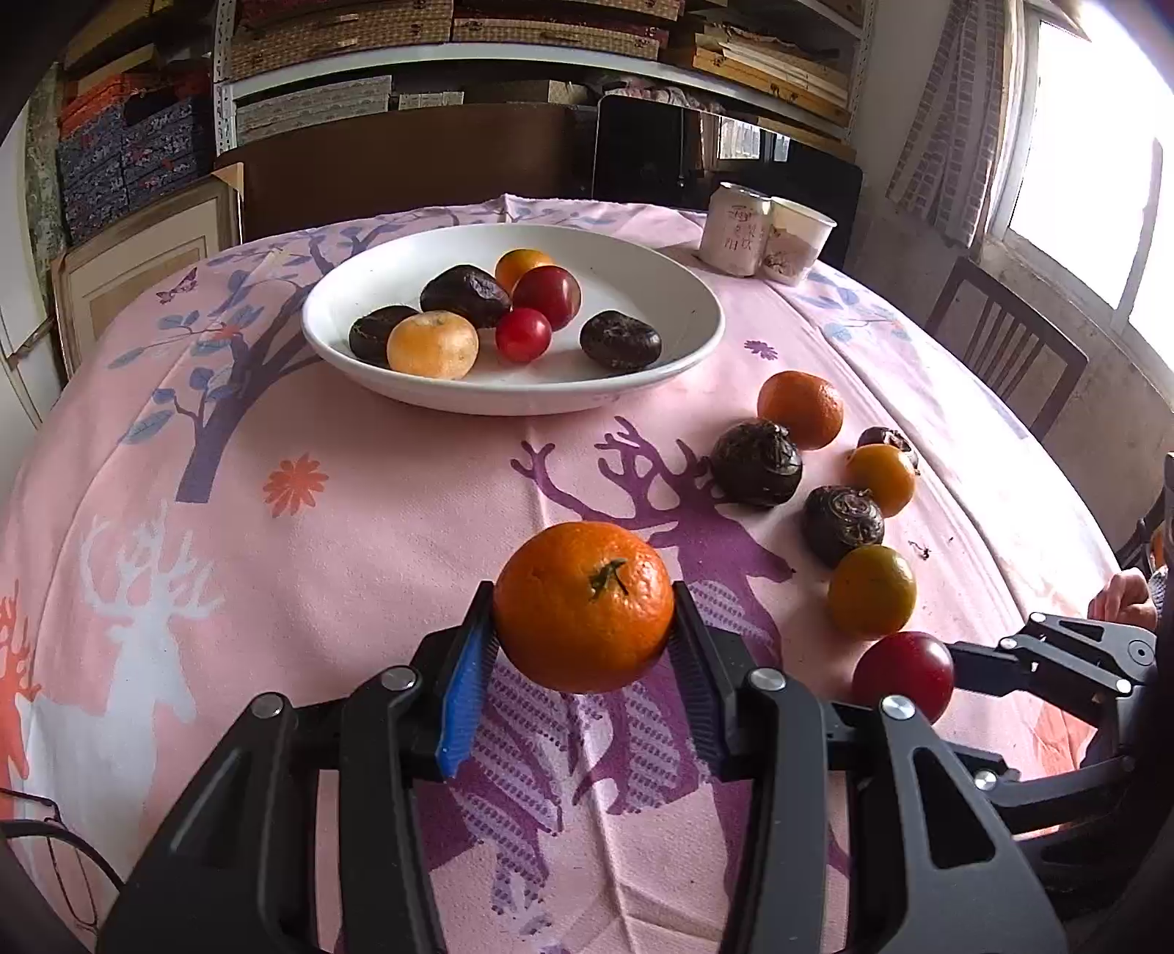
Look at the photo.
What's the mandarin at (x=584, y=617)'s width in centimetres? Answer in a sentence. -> In reality, the mandarin at (x=584, y=617) is 4.2 cm wide.
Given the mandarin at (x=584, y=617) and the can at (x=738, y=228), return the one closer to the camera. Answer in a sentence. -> Weighing the mandarin at (x=584, y=617) against the can at (x=738, y=228) for camera distance, the nearer is the mandarin.
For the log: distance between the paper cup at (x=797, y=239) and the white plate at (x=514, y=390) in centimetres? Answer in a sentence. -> The vector from the paper cup at (x=797, y=239) to the white plate at (x=514, y=390) has a length of 37.7 cm.
